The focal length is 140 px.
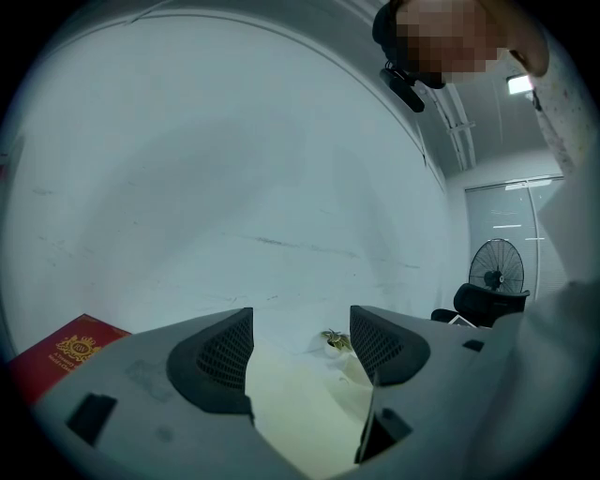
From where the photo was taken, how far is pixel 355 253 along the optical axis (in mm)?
446

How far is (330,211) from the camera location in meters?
0.400

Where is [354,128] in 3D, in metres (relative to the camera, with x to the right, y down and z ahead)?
(0.225, -0.463, 0.486)

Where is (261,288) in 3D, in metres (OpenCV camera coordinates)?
(-0.090, 0.111, 0.303)

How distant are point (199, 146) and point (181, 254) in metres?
0.235

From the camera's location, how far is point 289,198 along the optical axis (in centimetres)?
34.1

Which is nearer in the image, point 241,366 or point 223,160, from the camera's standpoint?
point 241,366

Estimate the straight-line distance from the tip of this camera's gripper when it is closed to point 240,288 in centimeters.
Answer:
22.6

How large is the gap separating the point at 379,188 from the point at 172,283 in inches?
28.58

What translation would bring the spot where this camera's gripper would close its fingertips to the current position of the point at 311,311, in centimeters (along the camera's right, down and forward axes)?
(2.1, 14.6, 25.1)

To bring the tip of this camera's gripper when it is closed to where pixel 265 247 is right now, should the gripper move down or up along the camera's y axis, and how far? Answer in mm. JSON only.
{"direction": "up", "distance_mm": 33}

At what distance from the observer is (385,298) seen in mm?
538

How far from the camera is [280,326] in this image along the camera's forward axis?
0.319 m

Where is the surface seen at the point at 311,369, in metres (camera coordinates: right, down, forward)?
(0.033, 0.416, 0.354)

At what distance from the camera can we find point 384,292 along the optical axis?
0.532 metres

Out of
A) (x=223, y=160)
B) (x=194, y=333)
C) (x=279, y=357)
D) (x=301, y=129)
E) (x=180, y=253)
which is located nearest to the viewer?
(x=194, y=333)

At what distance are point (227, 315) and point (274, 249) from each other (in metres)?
0.251

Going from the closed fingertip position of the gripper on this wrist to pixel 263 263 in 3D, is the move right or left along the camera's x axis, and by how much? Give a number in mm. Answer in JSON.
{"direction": "left", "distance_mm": 91}

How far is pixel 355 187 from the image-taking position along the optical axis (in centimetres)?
45.9

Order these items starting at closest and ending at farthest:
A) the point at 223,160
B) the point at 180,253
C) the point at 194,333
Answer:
the point at 194,333 → the point at 180,253 → the point at 223,160

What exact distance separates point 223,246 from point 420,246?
1.046 m

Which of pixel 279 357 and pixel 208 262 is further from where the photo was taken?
pixel 279 357

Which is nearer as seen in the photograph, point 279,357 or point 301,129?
point 279,357

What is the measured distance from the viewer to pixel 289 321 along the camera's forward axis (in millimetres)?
330

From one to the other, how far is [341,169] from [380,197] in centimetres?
22.5

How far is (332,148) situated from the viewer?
0.418 m

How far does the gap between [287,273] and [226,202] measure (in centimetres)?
21.0
